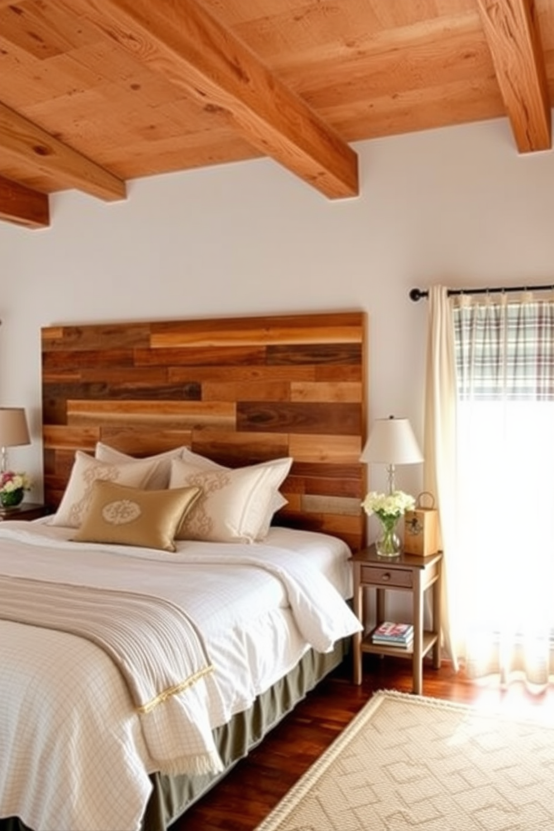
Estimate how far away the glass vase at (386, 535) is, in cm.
351.0
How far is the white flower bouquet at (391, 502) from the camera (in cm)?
346.3
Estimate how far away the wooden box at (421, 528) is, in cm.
349.6
